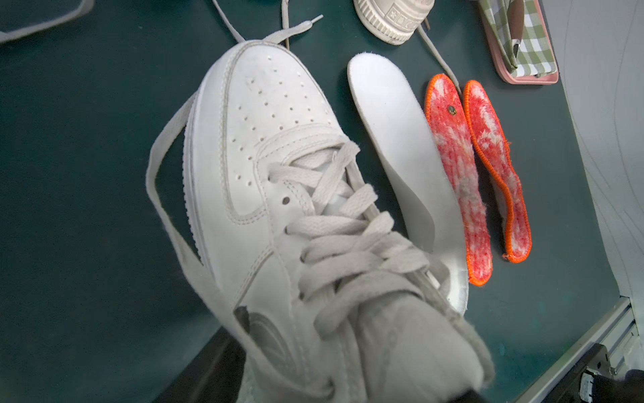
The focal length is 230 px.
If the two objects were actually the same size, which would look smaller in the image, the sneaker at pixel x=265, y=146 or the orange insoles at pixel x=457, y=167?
the orange insoles
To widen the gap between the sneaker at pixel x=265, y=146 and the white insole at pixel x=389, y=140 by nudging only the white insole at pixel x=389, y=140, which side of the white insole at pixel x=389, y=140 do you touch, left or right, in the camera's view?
left
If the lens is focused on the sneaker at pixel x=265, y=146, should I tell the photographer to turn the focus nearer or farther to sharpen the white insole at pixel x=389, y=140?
farther
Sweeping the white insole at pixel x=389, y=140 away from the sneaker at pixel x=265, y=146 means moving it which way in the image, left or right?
right
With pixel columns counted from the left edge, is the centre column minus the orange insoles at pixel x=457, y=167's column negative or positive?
negative
